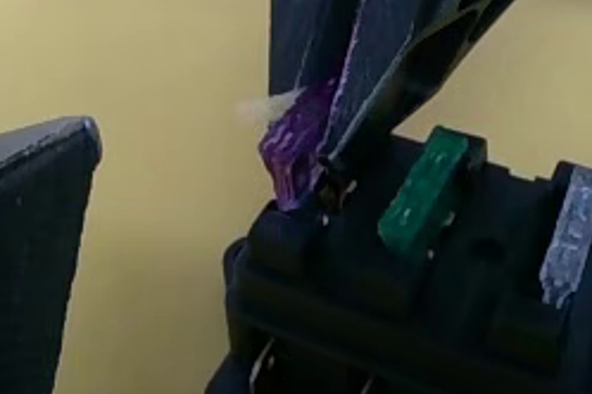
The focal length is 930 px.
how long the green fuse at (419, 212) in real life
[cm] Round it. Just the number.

2

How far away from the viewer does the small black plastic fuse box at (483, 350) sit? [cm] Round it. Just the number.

11

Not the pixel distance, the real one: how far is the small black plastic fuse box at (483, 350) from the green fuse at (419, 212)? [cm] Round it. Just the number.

2

